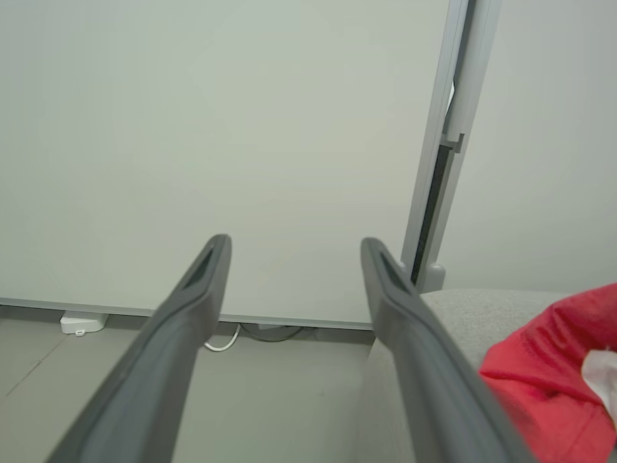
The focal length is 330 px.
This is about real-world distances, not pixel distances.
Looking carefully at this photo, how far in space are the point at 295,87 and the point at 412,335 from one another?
543 mm

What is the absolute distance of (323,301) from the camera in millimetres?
723

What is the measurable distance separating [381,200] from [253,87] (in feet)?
0.993

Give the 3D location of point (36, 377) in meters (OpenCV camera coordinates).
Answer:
(-0.552, 0.296, 0.633)

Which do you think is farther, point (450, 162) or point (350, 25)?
point (450, 162)

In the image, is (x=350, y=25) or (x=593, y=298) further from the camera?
(x=350, y=25)

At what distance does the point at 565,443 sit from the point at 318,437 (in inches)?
18.46

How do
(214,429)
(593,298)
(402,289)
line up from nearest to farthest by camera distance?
(402,289) → (593,298) → (214,429)

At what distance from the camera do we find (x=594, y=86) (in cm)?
53.3

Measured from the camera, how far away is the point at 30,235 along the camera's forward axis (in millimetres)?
662

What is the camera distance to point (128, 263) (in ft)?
2.252

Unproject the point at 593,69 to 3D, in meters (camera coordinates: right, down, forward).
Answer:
(0.462, -0.262, 0.522)

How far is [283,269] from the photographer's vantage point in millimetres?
690

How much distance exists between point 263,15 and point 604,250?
2.556 feet

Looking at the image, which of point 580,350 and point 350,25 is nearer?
point 580,350

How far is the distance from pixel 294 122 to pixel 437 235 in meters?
0.353

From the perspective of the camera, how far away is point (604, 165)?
23.10 inches

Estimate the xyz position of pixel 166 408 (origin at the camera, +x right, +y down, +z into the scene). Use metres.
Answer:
(-0.028, 0.035, 0.063)

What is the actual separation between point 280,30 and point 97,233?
52.6 centimetres

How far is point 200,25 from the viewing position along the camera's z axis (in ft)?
1.663

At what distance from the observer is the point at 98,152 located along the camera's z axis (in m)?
0.590

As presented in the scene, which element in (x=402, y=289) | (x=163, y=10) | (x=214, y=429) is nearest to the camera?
(x=402, y=289)

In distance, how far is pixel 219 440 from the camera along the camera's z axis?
55.6cm
